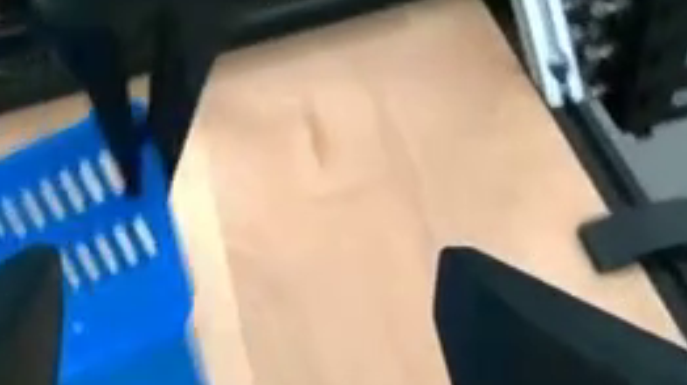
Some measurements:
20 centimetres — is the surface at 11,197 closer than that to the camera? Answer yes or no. No
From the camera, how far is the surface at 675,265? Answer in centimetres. 42.5 centimetres
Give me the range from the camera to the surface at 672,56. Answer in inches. 25.0 inches
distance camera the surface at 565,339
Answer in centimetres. 8.5 centimetres
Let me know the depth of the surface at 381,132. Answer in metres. 0.491 metres
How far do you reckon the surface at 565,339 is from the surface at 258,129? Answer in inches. 16.8 inches
